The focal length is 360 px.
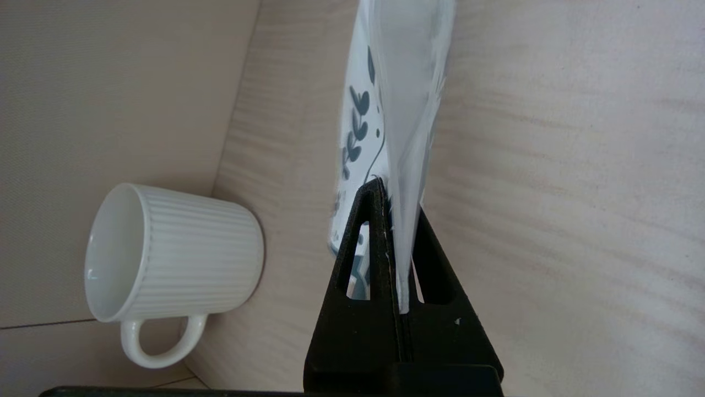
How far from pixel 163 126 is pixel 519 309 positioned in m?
0.31

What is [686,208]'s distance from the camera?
151mm

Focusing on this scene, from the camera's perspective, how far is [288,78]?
302 millimetres

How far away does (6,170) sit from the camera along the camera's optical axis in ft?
0.80

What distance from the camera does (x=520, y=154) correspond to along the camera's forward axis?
188 mm

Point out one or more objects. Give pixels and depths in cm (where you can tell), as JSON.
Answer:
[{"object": "white ribbed mug", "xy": [171, 254], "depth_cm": 23.6}, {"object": "printed bag", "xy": [407, 82]}]

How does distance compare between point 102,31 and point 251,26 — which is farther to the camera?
point 251,26

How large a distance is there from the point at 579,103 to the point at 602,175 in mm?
38

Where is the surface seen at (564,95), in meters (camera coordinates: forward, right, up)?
(0.182, 0.108, 0.056)

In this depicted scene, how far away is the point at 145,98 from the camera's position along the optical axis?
0.30m

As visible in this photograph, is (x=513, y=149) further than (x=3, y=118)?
No

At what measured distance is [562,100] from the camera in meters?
0.18

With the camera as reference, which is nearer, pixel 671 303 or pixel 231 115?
pixel 671 303

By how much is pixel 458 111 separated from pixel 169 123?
0.834 ft

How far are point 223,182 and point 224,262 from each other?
9.9 centimetres

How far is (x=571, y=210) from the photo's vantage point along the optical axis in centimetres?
17.1

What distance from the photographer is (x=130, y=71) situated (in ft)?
0.95

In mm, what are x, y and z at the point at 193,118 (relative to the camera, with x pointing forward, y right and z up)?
(335, -151, 81)
